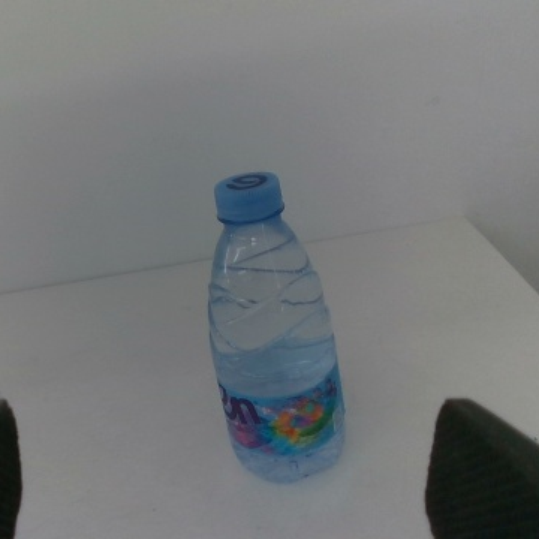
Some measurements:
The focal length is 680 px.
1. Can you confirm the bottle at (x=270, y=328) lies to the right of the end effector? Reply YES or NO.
YES.
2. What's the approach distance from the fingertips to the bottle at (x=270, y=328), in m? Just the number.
0.201
